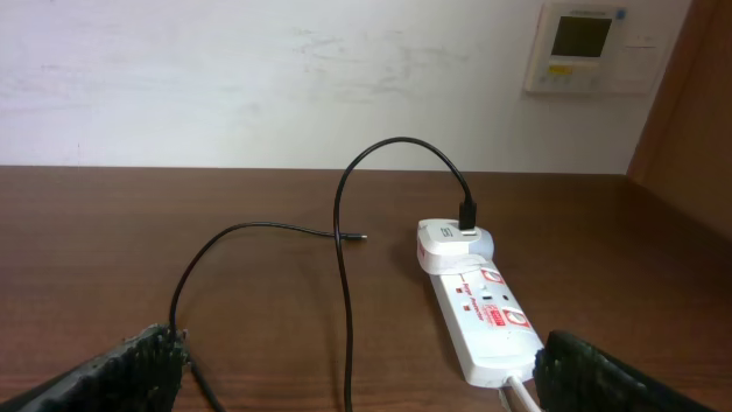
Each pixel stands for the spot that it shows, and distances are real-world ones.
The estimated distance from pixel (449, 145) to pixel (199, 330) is 18.6 inches.
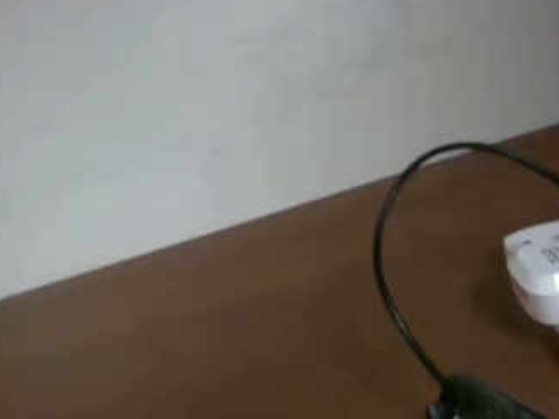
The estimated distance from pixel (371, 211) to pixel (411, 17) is 8.0 inches.
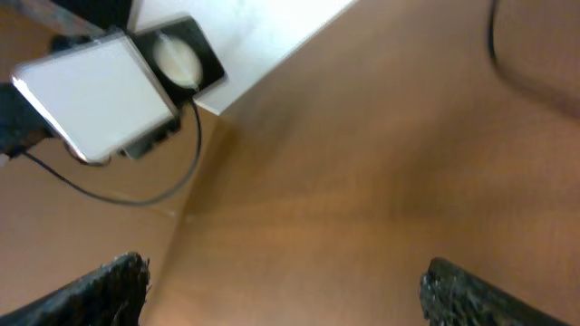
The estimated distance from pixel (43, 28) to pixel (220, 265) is 39.8 inches.
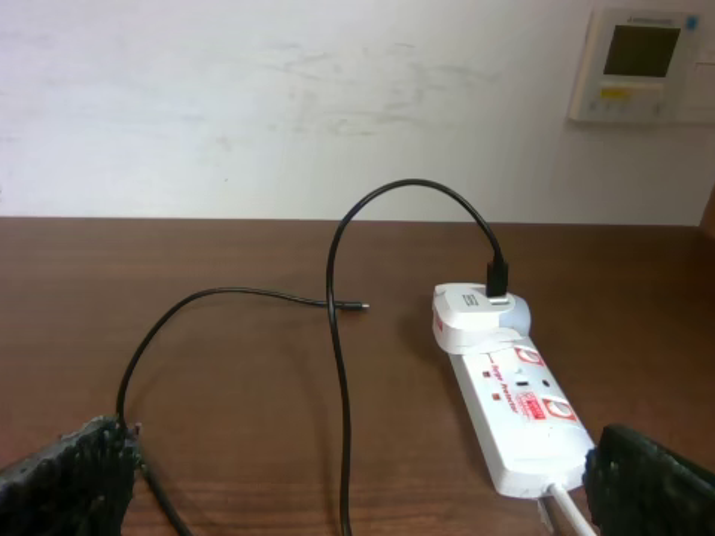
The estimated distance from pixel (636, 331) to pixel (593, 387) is 4.4 inches.
